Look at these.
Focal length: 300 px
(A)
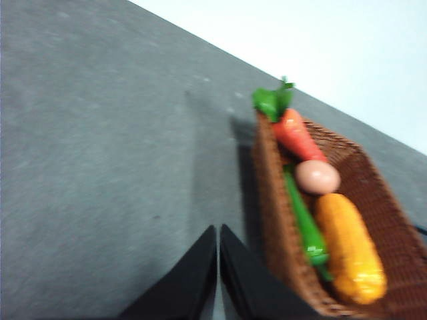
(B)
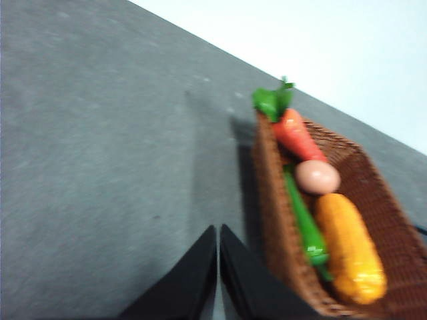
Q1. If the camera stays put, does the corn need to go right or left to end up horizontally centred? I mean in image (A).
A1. left

